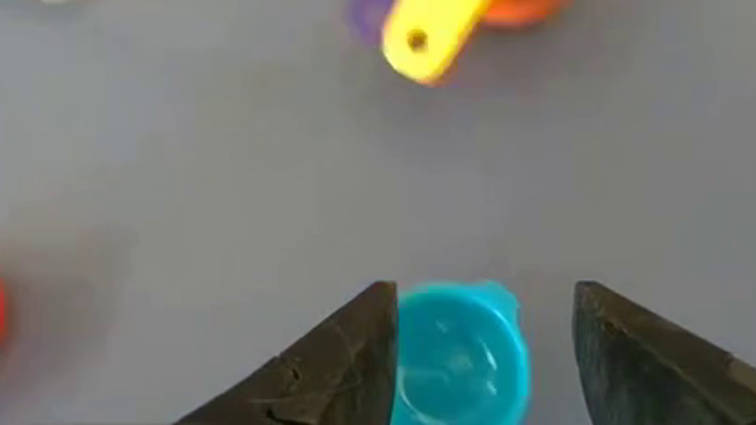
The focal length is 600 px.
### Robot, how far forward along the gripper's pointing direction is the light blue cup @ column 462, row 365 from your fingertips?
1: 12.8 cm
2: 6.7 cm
1: 12.8 cm

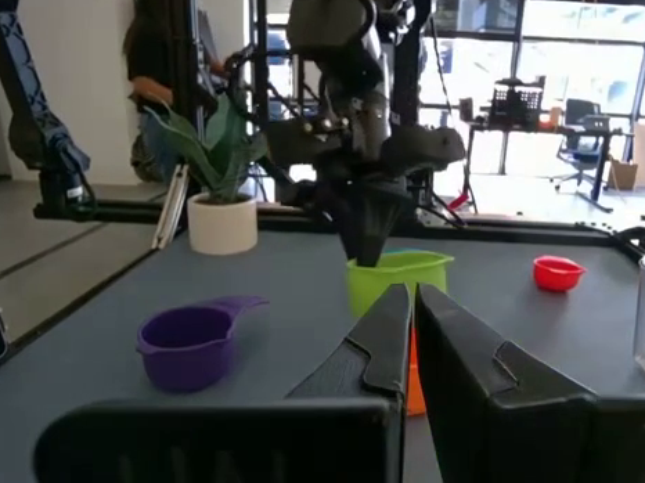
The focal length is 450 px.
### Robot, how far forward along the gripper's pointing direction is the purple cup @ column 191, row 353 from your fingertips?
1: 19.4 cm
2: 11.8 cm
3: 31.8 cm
1: 19.4 cm

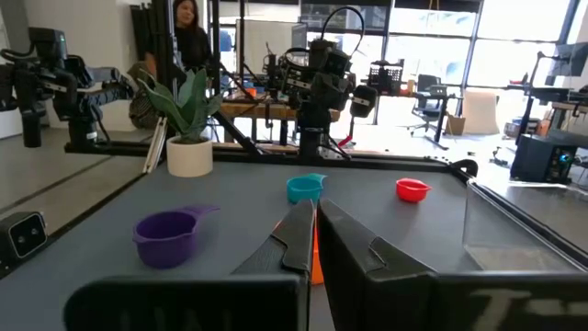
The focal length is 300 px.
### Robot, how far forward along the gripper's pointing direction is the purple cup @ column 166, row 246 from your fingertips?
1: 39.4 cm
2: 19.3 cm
2: 19.3 cm

